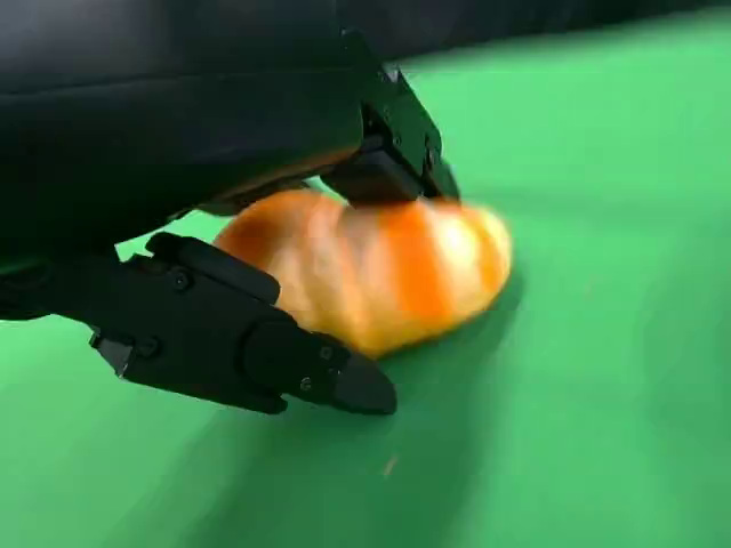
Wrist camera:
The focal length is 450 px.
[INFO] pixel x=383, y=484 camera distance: 118 millimetres
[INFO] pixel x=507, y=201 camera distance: 219 millimetres
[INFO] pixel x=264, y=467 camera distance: 133 millimetres
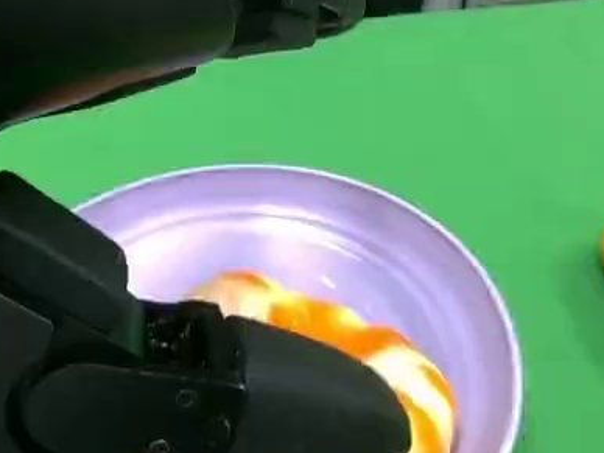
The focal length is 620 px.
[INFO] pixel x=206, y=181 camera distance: 294 millimetres
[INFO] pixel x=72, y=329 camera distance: 91 millimetres
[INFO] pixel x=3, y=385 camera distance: 86 millimetres
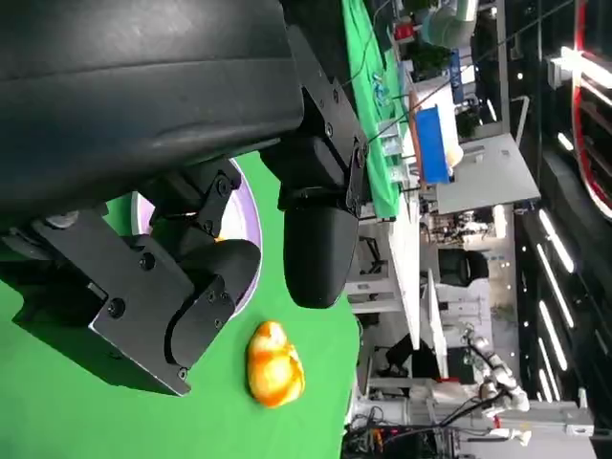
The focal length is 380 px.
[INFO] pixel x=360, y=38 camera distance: 990 millimetres
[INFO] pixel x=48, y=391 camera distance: 239 millimetres
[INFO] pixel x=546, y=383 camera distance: 4562 millimetres
